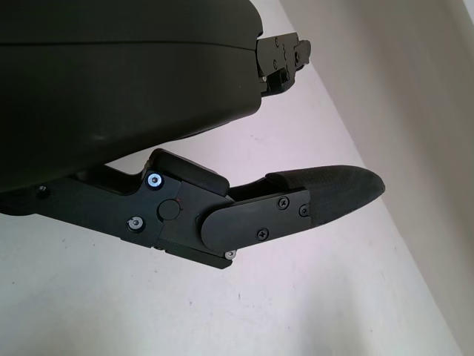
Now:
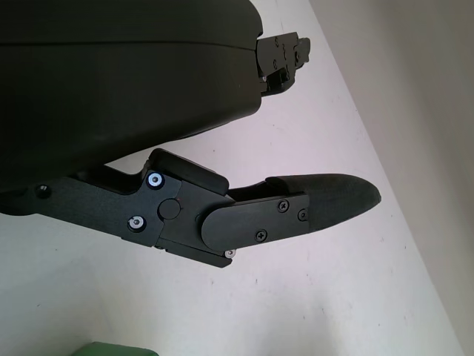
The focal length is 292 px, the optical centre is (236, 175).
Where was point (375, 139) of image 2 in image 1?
[359, 143]
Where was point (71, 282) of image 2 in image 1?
[37, 315]
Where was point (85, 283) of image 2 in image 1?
[53, 316]
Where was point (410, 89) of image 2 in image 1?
[389, 92]
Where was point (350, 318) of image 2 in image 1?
[340, 326]
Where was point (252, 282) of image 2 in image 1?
[234, 299]
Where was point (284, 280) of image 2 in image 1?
[268, 293]
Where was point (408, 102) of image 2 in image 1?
[388, 105]
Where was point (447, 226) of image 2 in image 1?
[434, 225]
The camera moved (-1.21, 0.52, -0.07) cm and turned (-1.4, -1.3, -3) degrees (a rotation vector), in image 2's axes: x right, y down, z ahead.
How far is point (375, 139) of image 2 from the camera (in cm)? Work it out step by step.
In image 1: (359, 143)
Lens distortion: small
With the camera's turn undone = (359, 143) rotated by (1.4, 1.3, 3) degrees = (369, 142)
Parallax in x = 369 − 375 = -6 px, too small to triangulate
Estimated depth ≈ 49.9 cm
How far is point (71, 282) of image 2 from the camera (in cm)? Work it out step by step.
In image 1: (37, 315)
Lens distortion: small
With the camera's turn undone = (37, 315) rotated by (1.4, 1.3, 3) degrees = (42, 294)
Parallax in x = 42 − 71 = -29 px
Pixels from centre = 42 − 236 = -194 px
Depth = (focal length × move right − pixels from centre × move ahead) ÷ parallax = (292 × (-1.21) − (-194) × (-0.07)) ÷ (-29) = (-353.32 − 13.58) ÷ (-29) = -366.9 ÷ (-29) = 12.7 cm
